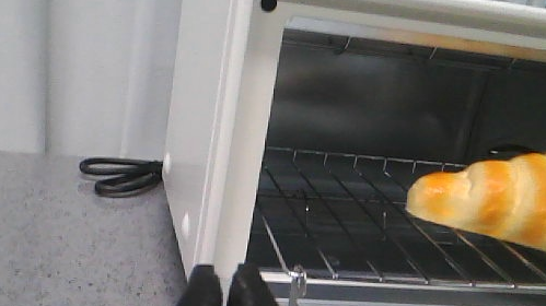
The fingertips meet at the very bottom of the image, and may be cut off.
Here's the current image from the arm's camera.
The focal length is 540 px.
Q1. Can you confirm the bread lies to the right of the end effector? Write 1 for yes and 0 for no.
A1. 1

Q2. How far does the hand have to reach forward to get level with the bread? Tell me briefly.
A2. 0.162 meters along the approach axis.

